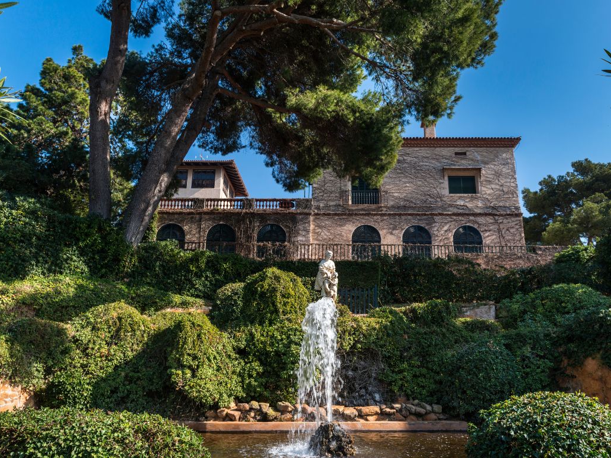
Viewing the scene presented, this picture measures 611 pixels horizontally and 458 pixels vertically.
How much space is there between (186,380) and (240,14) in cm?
1189

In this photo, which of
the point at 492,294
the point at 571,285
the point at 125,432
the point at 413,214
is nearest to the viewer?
the point at 125,432

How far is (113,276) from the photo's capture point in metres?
14.4

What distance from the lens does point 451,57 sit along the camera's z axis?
12.8 m

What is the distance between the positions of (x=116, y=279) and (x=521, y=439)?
12.9 metres

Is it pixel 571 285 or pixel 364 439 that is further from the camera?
pixel 571 285

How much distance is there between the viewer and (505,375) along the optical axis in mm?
8567

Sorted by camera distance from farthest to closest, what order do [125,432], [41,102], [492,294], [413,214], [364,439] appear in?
[413,214] > [41,102] > [492,294] > [364,439] > [125,432]

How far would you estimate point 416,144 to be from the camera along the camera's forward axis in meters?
25.9

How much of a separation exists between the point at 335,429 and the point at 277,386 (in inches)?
123

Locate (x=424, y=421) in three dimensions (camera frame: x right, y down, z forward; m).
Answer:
(2.22, 3.58, 8.37)

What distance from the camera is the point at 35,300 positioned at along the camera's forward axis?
10.8m

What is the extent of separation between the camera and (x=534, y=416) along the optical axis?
4.13 m

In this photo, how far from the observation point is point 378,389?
992 centimetres

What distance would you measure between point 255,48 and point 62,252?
9.43 metres

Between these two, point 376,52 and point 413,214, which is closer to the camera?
point 376,52

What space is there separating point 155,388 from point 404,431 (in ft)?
15.9

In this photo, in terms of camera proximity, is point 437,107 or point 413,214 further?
point 413,214

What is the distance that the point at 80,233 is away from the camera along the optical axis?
13846 mm

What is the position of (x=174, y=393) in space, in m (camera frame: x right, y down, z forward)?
(-2.56, 3.24, 9.10)

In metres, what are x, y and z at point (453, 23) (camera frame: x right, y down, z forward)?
(4.19, -5.83, 12.74)

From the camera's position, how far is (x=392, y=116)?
15.1m

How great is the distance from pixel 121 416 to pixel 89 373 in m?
4.53
